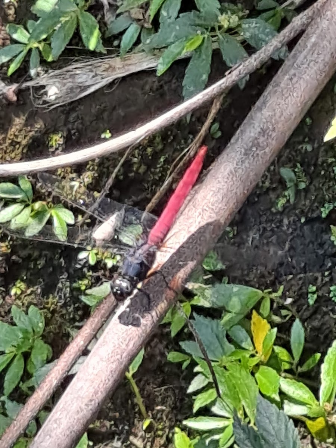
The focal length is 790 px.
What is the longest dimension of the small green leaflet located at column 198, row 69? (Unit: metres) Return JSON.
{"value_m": 0.018}

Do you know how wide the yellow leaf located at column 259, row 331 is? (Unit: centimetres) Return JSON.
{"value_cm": 0.5}

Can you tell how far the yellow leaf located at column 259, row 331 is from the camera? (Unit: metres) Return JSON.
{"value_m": 0.214}

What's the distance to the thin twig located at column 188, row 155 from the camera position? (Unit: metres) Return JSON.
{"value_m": 0.225}

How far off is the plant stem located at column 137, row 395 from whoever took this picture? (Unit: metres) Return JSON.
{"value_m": 0.226}

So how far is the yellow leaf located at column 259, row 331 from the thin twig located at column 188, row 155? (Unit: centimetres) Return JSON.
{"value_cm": 5.3}

